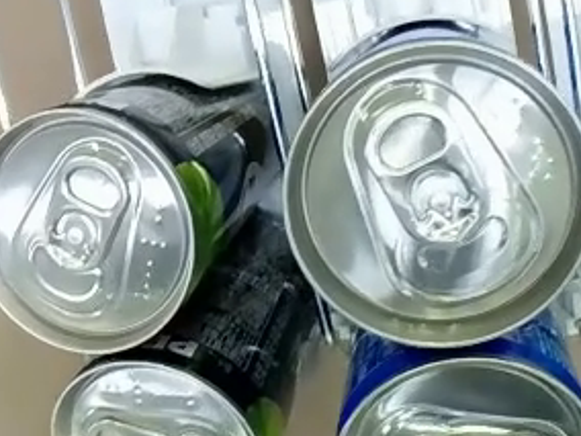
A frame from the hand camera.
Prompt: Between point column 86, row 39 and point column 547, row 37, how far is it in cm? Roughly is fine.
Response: 16 centimeters

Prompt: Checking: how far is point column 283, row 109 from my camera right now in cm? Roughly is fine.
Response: 25 centimeters

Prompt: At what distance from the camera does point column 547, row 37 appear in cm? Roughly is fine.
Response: 23 centimeters

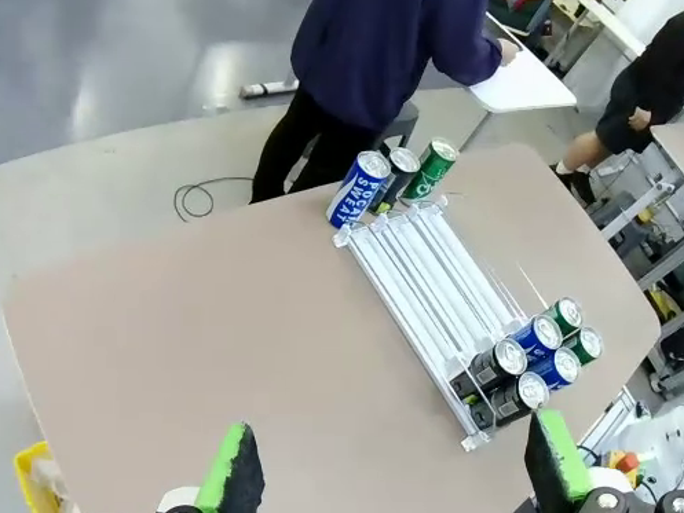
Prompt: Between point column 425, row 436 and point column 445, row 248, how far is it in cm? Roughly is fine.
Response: 34 centimeters

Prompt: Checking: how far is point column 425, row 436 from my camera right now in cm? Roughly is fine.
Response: 65 centimeters

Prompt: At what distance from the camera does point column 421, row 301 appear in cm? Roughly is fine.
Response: 76 centimeters

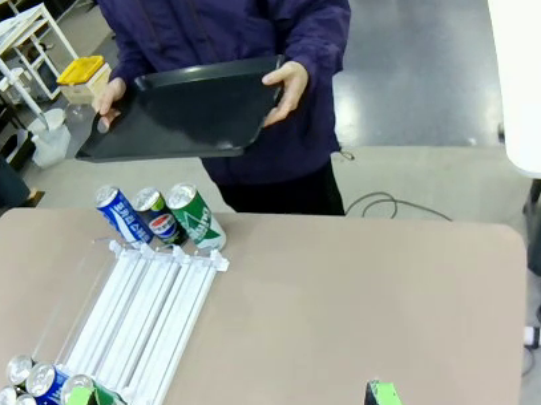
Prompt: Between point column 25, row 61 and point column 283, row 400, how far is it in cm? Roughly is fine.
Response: 341 centimeters

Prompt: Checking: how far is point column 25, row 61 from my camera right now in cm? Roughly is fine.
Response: 317 centimeters

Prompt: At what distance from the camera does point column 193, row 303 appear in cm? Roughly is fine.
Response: 74 centimeters

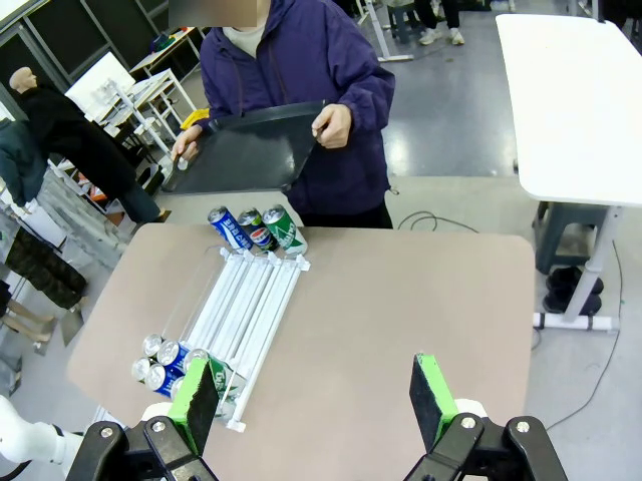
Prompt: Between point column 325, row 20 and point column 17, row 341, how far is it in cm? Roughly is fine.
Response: 413 centimeters

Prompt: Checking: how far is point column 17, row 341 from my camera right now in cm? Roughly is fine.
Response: 281 centimeters

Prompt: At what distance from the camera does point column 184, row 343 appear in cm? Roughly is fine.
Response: 79 centimeters

